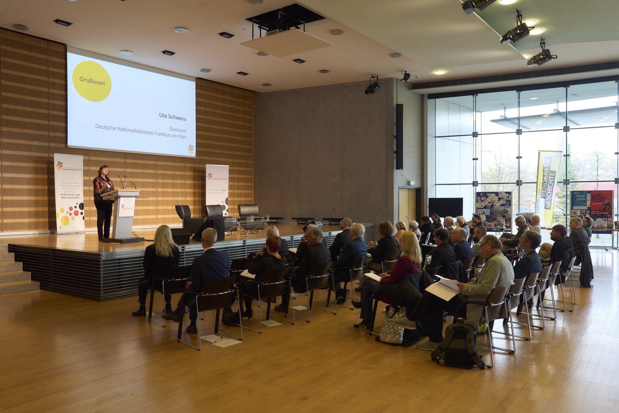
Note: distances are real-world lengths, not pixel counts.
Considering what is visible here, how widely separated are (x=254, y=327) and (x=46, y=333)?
7.79ft

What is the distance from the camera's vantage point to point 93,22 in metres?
9.56

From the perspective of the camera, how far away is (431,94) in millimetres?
15258

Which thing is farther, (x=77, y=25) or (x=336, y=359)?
(x=77, y=25)

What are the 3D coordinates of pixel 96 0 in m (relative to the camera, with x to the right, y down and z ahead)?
(-3.89, -3.77, 8.41)

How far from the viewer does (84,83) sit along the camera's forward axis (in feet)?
37.5

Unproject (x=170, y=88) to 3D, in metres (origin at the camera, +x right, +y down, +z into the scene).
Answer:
(-4.05, -3.44, 13.41)

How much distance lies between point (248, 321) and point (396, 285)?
2117mm

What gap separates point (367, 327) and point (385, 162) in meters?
9.08

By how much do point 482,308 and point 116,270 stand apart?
541 centimetres

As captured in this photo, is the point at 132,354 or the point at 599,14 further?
the point at 599,14

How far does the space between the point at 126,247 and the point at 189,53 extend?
5.96 m

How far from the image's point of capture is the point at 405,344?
500 centimetres

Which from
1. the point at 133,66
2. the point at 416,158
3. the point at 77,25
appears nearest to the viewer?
the point at 77,25

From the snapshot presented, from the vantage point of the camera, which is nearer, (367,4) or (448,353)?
(448,353)

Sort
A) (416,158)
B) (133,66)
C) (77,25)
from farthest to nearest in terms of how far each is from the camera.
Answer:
1. (416,158)
2. (133,66)
3. (77,25)

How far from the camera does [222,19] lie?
945 centimetres

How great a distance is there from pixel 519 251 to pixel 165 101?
10085 mm

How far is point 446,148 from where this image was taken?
15266mm

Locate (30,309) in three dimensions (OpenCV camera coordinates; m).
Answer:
(-3.88, 1.43, 6.41)

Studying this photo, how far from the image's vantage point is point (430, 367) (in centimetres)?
439

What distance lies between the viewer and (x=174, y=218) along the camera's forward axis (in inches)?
538

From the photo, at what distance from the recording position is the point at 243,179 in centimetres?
1606
